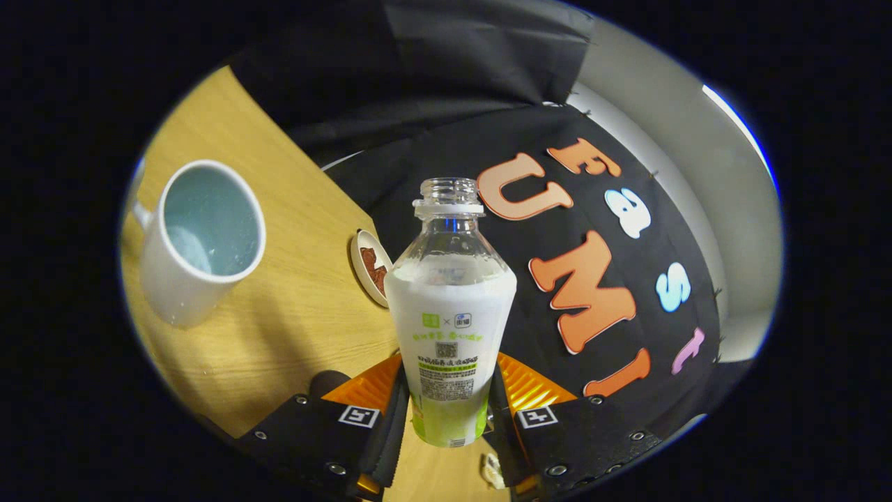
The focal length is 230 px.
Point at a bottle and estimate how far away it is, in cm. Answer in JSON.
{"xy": [450, 281], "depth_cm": 8.0}
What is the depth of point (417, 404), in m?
0.105
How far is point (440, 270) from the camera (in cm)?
8.2
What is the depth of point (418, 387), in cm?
9.7
